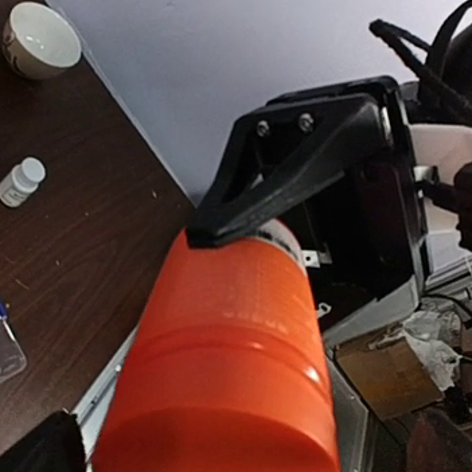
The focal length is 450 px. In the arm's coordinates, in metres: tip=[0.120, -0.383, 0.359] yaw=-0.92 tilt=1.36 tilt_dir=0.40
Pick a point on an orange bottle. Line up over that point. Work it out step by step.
Orange bottle: at (221, 424)
Going straight down, the gripper lands at: (248, 443)
Offset right in the image ≈ -0.023 m
Offset up in the image ≈ -0.005 m (measured in the arm's xy plane; from this camera angle, the point appears above the landing spot)
Image right, in the arm's axes = (cos(yaw), sin(yaw)) = (cos(-0.92), sin(-0.92)) = (0.606, -0.796)
Image up, in the arm's axes = (-sin(yaw), cos(yaw)) = (0.796, 0.606)
Move = offset right · image right + offset up · image up = -0.023 · (0.606, -0.796) + (-0.005) · (0.796, 0.606) = (-0.018, 0.015) m
Target = tip + move = (0.120, -0.383) + (-0.018, 0.015) = (0.102, -0.368) m
Length of the move = √((-0.018)² + 0.015²) = 0.023 m
Lined up to begin with (within 0.02 m)? 0.023 ≥ 0.02, so no
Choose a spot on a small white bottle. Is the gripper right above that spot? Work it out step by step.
Small white bottle: at (26, 175)
Going straight down, the gripper lands at: (248, 443)
Offset right in the image ≈ -0.022 m
Offset up in the image ≈ 0.301 m
Image right, in the arm's axes = (cos(yaw), sin(yaw)) = (cos(-0.92), sin(-0.92)) = (0.606, -0.796)
Image up, in the arm's axes = (-sin(yaw), cos(yaw)) = (0.796, 0.606)
Move = offset right · image right + offset up · image up = -0.022 · (0.606, -0.796) + 0.301 · (0.796, 0.606) = (0.226, 0.200) m
Target = tip + move = (0.120, -0.383) + (0.226, 0.200) = (0.346, -0.183) m
Length of the move = √(0.226² + 0.200²) = 0.302 m
Lined up (within 0.02 m)? 0.302 ≥ 0.02, so no
